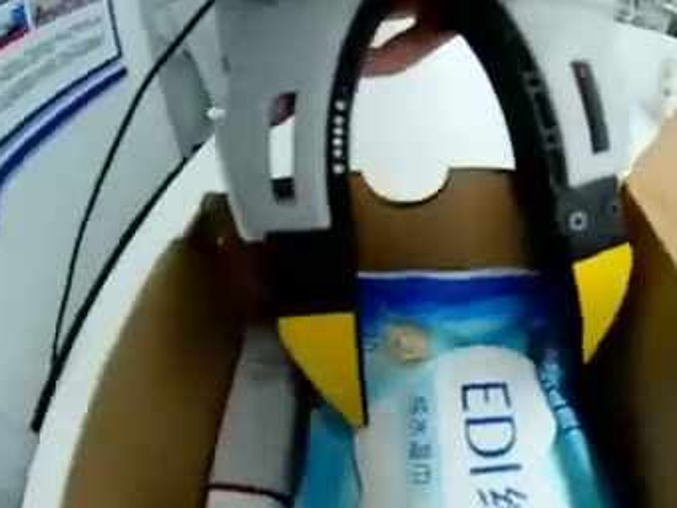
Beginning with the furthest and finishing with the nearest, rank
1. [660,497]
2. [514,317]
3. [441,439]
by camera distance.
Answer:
[514,317], [441,439], [660,497]

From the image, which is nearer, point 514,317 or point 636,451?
point 636,451

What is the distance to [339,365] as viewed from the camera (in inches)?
4.49

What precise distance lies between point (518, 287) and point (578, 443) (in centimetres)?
6.3

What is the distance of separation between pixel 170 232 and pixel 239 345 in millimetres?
185

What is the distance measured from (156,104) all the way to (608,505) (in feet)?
7.638

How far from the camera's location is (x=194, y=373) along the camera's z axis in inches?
5.44

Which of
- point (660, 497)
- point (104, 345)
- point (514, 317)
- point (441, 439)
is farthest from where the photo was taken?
point (104, 345)

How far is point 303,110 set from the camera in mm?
94

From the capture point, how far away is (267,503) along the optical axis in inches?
4.70

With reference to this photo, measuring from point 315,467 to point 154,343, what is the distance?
0.069 m

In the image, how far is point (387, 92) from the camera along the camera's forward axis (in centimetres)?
46.6

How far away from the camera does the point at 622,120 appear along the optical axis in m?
0.089

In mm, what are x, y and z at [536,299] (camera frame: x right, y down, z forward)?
(75, 16, 146)

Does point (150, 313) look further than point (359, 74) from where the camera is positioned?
Yes

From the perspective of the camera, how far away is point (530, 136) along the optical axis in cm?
9.8

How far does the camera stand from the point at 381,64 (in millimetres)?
127

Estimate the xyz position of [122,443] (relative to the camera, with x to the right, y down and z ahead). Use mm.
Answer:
(-64, 46, 99)

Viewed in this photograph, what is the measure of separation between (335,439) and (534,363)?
3.06 inches

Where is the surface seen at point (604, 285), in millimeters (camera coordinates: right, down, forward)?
(76, 7, 103)

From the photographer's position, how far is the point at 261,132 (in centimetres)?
9.6

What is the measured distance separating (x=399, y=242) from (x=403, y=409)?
0.193 feet

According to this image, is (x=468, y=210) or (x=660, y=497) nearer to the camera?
(x=660, y=497)
